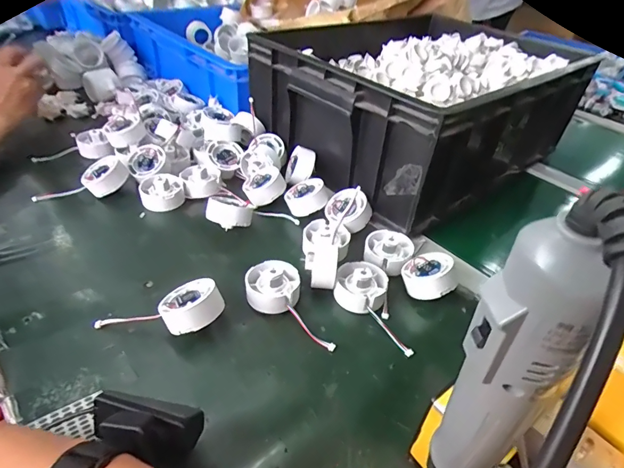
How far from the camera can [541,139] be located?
690mm

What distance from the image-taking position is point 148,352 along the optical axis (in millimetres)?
355

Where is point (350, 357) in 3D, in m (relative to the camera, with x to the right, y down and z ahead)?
(0.035, 0.112, 0.369)

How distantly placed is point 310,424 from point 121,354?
17.5 centimetres

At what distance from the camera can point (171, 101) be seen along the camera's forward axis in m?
0.743

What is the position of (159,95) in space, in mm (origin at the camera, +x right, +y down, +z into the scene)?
(-275, -250, 736)

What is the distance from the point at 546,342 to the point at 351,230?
14.67 inches

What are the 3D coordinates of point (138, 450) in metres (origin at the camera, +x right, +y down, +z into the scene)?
(-0.105, 0.131, 0.246)

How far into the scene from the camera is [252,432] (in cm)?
30.9

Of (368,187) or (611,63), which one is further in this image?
(611,63)

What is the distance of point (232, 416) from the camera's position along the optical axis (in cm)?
31.9

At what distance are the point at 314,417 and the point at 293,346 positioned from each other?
7.4 centimetres

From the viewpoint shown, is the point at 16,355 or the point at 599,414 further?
the point at 16,355

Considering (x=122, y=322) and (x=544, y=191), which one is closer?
(x=122, y=322)

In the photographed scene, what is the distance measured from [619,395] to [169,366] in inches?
12.38

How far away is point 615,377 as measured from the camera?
0.212 m

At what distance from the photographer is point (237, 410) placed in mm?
324

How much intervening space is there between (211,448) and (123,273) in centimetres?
27.8

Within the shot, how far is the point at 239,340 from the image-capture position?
0.378 meters

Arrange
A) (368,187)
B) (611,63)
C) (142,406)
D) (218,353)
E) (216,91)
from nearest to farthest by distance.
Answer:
(142,406), (218,353), (368,187), (216,91), (611,63)

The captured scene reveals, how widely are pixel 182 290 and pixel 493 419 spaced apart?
30.0 centimetres

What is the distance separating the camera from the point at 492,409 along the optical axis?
161 mm

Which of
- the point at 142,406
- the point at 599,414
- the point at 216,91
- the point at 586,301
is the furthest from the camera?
the point at 216,91
